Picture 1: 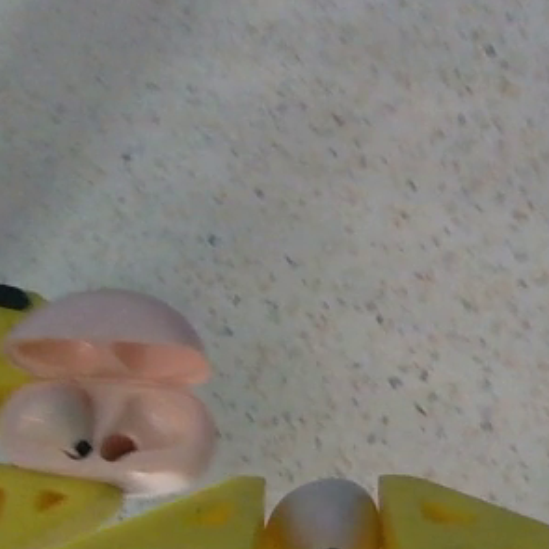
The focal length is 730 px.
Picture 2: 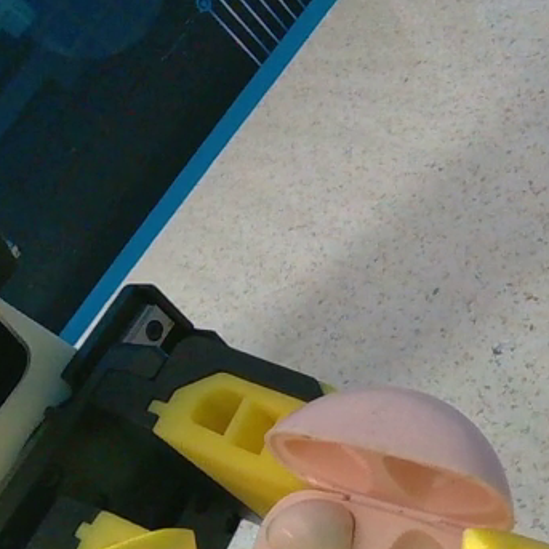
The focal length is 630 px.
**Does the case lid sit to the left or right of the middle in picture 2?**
right

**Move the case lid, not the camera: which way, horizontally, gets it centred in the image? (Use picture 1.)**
right

